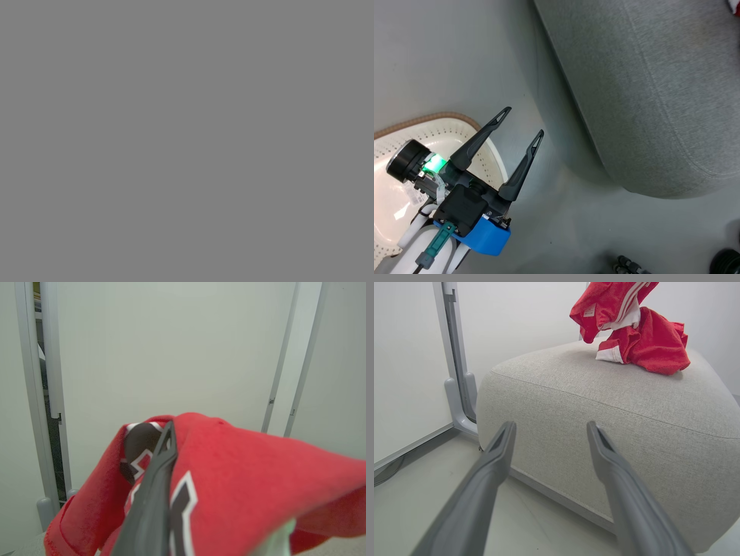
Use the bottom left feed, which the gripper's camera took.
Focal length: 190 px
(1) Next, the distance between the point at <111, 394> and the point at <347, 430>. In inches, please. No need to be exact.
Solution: 39 in.
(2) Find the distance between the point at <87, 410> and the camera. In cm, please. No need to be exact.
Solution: 53 cm.
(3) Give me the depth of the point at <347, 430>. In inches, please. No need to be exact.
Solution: 32 in.
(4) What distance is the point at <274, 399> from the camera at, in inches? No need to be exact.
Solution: 44 in.
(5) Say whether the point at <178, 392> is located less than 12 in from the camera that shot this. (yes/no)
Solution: No.
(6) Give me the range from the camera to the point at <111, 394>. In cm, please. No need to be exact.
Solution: 55 cm.
